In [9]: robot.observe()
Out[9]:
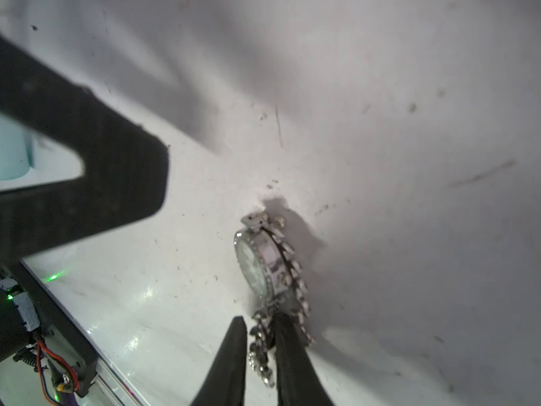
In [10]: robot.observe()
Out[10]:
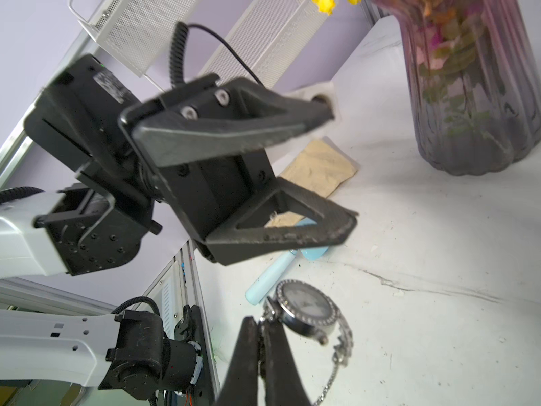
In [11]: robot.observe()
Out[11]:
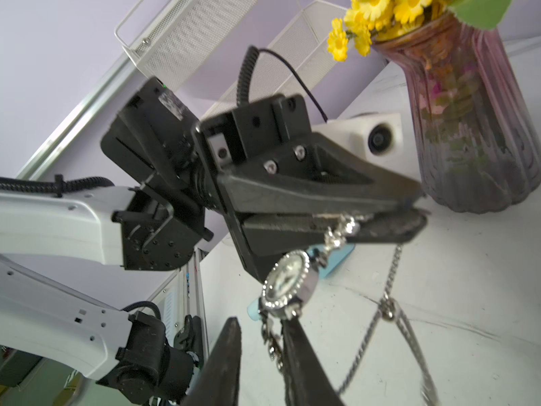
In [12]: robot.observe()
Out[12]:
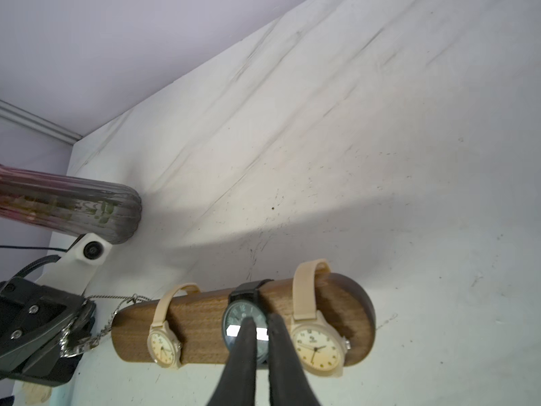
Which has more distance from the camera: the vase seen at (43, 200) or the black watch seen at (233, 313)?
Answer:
the vase
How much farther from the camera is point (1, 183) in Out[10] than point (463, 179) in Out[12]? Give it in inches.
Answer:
7.9 inches
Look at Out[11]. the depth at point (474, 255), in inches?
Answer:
10.0 inches
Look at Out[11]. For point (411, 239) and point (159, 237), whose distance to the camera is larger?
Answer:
point (159, 237)
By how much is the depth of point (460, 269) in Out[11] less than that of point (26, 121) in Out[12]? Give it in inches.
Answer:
12.3 inches
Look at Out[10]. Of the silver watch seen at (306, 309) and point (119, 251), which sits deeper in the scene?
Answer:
point (119, 251)
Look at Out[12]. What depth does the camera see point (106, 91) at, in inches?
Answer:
19.8 inches
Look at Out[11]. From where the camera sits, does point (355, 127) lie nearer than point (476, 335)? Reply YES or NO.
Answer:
YES
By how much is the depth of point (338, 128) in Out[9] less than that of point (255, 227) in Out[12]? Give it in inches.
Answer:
8.4 inches
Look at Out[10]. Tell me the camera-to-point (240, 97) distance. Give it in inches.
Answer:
4.7 inches
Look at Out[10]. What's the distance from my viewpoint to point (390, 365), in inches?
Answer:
9.0 inches
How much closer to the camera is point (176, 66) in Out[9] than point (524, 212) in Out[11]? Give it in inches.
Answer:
6.5 inches
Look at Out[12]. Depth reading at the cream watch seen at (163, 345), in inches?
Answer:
7.5 inches
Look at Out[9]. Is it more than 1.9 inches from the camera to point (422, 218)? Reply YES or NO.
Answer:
YES
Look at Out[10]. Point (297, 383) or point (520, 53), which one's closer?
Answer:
point (297, 383)
